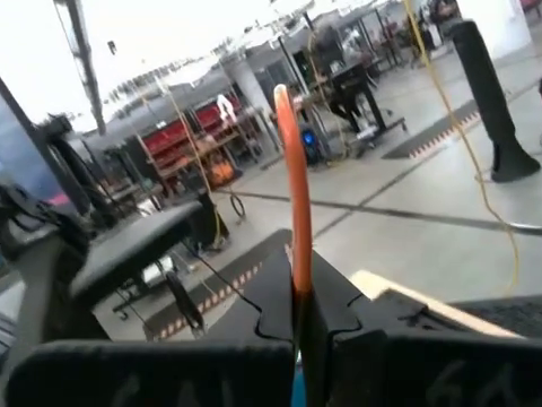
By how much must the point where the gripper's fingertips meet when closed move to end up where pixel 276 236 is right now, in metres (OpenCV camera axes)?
(0.034, 0.277, 3.161)

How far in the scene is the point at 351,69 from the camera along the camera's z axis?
4.367m

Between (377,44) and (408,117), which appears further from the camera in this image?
(377,44)

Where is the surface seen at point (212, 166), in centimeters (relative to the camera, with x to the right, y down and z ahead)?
(-89.2, -55.4, 554.7)

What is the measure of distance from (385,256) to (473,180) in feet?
2.984

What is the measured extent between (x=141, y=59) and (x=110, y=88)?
58.6cm

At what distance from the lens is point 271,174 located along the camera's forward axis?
211.69 inches

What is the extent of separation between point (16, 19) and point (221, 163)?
3180mm

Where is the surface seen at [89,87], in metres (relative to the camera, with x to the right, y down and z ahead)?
(-2.265, -1.443, 4.436)

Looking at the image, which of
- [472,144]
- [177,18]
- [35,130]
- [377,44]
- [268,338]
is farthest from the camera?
[377,44]

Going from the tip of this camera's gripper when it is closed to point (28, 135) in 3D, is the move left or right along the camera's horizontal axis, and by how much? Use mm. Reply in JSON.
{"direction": "left", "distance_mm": 443}

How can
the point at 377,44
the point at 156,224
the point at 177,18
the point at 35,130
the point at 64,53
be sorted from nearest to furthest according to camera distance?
the point at 35,130 → the point at 156,224 → the point at 64,53 → the point at 177,18 → the point at 377,44

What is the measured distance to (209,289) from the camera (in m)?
2.849

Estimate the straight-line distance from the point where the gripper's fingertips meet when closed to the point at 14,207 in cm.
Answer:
39.2

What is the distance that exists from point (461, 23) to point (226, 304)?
2.243 meters

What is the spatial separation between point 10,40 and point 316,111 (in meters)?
3.564

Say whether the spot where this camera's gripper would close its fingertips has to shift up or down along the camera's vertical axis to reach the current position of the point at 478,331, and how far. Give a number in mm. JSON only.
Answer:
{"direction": "down", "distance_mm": 97}

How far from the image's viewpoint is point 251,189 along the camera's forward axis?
16.955 ft

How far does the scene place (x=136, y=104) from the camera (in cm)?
503.1

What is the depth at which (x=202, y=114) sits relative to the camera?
538.2 centimetres

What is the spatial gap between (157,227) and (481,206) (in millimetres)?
2056

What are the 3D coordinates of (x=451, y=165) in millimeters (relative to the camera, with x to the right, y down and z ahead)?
(1404, -295, 2965)

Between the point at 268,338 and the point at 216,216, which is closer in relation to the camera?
the point at 268,338

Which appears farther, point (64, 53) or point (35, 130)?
point (64, 53)

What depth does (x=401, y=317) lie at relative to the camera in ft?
1.296

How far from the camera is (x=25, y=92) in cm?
357.4

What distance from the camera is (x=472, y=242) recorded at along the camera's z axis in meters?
1.967
